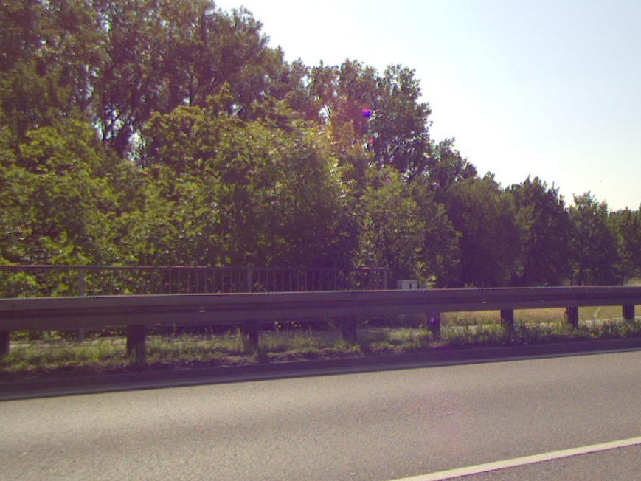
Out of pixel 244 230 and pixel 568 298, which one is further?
pixel 244 230

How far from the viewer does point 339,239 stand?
12677 millimetres

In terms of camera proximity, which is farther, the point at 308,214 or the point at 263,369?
the point at 308,214

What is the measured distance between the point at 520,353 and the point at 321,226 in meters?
4.46

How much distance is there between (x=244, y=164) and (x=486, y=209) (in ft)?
206

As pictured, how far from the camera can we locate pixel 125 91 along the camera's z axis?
69079mm

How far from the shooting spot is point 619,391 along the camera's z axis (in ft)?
24.3

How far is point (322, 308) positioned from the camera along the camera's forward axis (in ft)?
29.7

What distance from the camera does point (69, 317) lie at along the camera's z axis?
7859mm

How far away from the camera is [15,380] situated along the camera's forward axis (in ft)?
23.8

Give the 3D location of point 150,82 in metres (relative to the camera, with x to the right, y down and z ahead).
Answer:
(-14.30, -12.99, 64.50)

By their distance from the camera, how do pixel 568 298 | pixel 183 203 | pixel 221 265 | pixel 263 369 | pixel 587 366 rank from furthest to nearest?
pixel 183 203, pixel 221 265, pixel 568 298, pixel 587 366, pixel 263 369

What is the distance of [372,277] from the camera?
13.4 m

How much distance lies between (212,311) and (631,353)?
583 cm

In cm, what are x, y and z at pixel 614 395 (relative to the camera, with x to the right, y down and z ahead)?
(297, 151, 703)

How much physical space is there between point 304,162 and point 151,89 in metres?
66.2

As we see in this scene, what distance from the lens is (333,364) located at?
28.0 ft

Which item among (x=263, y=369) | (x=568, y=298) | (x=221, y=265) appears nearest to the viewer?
(x=263, y=369)

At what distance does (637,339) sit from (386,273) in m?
4.70

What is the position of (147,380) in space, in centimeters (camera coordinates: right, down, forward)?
(-173, 137, 765)

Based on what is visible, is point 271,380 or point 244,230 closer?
point 271,380

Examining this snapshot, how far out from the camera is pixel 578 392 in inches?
287

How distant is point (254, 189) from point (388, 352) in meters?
4.31
